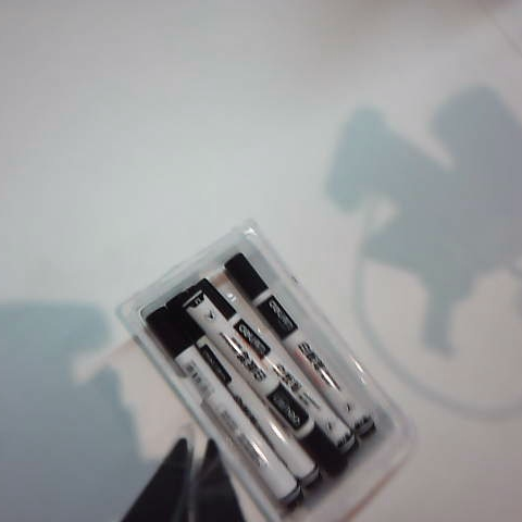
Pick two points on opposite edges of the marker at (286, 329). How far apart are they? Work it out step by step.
Actual size ≈ 14.1 cm
Edge pixels: (231, 259), (369, 434)
Apparent size = √((369 − 231)² + (434 − 259)²) = 223 px
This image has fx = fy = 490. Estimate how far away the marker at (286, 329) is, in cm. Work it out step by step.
Depth = focal length × actual size ÷ apparent size = 490 × 14.1 ÷ 223 = 31.0 cm
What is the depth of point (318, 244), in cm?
35.6
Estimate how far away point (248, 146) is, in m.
0.37
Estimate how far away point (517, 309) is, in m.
0.37
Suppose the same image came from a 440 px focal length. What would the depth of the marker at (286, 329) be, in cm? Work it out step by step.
Depth = focal length × actual size ÷ apparent size = 440 × 14.1 ÷ 223 = 27.8 cm
